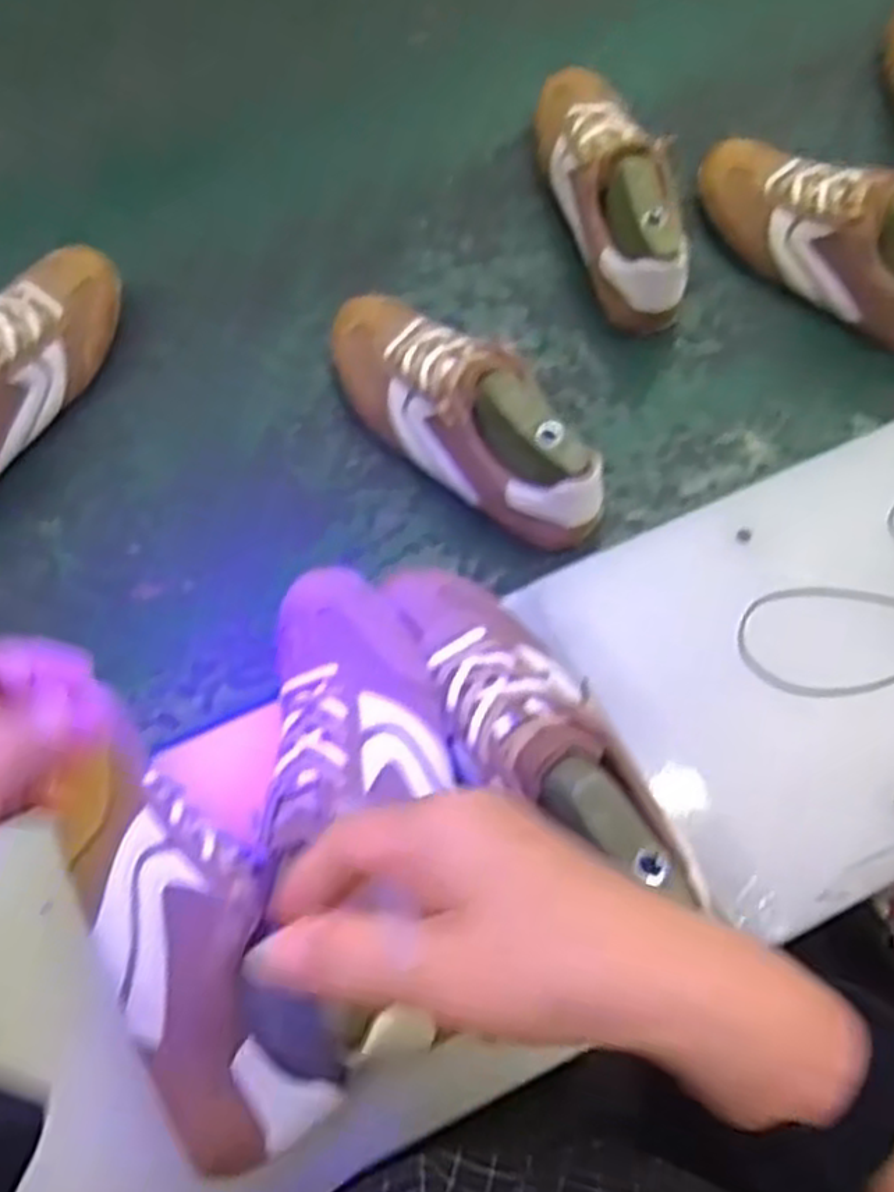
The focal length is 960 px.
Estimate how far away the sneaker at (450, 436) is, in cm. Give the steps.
Edge pixels: (334, 317), (603, 512)
True size parallel to the image plane: about 23.1 cm
Size in the image = sqrt((603 - 334)^2 + (512 - 317)^2) = 332 px
Distance = focal length * true size / size in the image = 960 * 23.1 / 332 = 66.8 cm
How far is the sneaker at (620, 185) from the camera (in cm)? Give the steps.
Edge pixels: (563, 68), (674, 319)
True size parallel to the image plane: about 21.6 cm
Size in the image = sqrt((674 - 563)^2 + (319 - 68)^2) = 274 px
Distance = focal length * true size / size in the image = 960 * 21.6 / 274 = 75.7 cm
